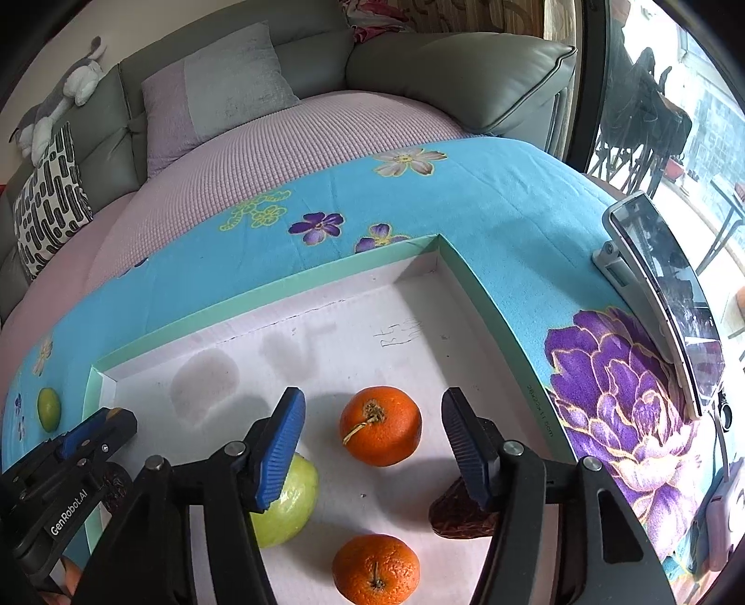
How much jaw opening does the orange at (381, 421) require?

3.2 centimetres

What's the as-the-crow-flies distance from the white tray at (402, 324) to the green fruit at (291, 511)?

11.3 centimetres

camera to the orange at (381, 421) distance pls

10.2 centimetres

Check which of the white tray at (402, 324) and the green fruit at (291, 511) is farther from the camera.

The white tray

